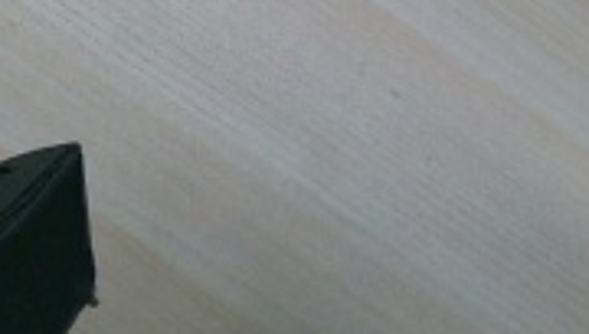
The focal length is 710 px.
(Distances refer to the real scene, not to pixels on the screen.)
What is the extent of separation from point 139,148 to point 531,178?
0.298 feet

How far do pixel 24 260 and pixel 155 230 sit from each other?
0.233 feet

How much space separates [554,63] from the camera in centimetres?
17.7

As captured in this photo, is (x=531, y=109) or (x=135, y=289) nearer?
(x=135, y=289)

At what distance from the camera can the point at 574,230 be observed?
0.540 feet

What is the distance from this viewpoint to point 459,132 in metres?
0.167

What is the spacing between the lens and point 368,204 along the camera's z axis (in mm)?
159

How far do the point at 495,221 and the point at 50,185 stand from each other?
0.108 m

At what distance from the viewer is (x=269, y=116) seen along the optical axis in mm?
161

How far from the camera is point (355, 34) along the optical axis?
0.171 meters

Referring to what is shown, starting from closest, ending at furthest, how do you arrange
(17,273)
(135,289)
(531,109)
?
(17,273), (135,289), (531,109)

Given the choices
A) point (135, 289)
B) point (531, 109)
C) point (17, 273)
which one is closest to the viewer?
point (17, 273)

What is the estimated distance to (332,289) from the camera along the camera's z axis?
5.99 inches

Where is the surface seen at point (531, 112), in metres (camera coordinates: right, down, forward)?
(0.058, -0.013, 0.172)

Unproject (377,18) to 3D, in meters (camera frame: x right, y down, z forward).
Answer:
(0.021, -0.037, 0.173)

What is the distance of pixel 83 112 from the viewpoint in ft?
0.509

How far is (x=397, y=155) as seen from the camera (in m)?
0.163

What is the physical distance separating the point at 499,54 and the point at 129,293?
0.104 m

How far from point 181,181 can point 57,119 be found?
0.030 m

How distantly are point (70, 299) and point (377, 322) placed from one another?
7.7cm

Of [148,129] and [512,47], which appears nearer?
[148,129]

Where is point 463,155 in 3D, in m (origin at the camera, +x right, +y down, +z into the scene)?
(0.040, -0.003, 0.166)

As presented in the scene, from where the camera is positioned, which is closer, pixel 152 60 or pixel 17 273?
pixel 17 273
